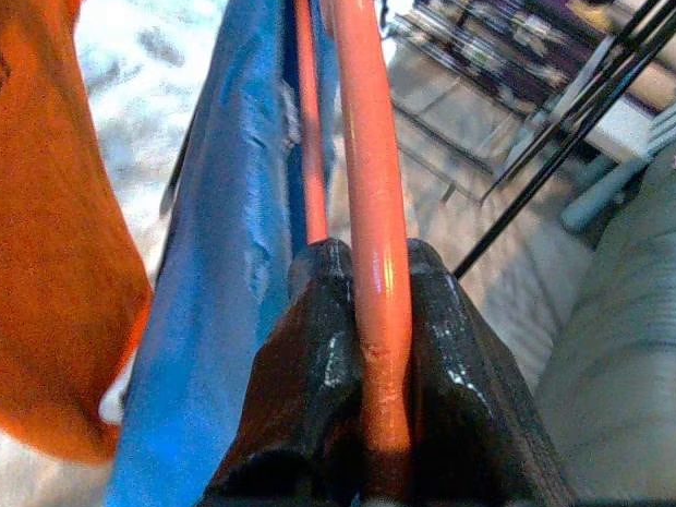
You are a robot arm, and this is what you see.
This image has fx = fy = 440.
Let me know the depth of the point at 342,43. I need it in centimeters. Number only. 8.2
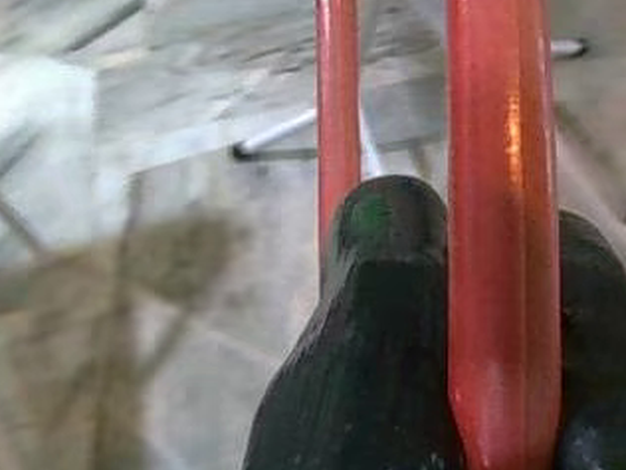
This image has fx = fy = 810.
Let me know the depth of the point at 246,248. I need it in centimeters. Number only. 115.1
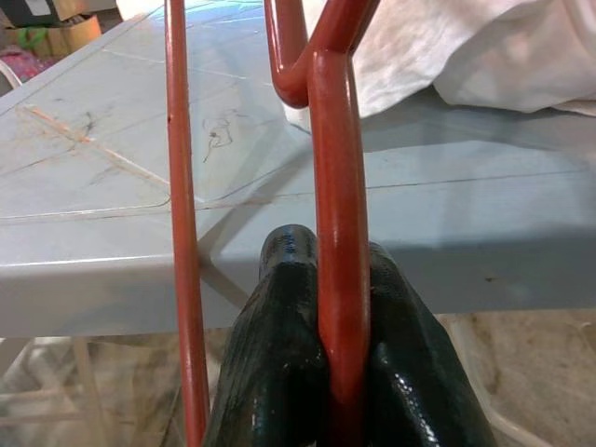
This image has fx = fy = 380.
Let me know the depth of the point at 88,76. I need it in centimeters. Number only. 28.6
